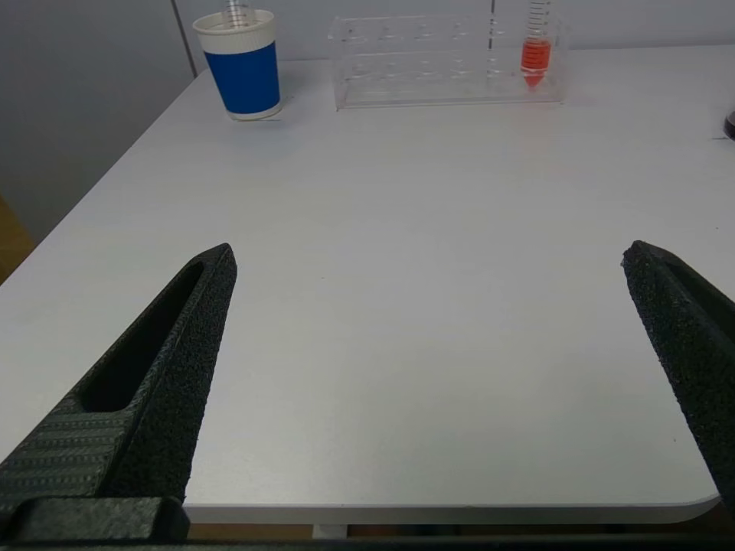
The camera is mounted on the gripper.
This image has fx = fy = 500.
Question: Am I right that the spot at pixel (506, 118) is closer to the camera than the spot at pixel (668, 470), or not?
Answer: no

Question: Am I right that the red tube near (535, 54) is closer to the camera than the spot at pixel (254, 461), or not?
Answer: no

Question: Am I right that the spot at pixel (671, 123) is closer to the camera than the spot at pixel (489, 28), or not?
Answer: yes

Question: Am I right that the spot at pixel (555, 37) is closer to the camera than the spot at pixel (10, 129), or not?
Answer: yes

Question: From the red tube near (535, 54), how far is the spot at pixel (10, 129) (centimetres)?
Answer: 83 cm

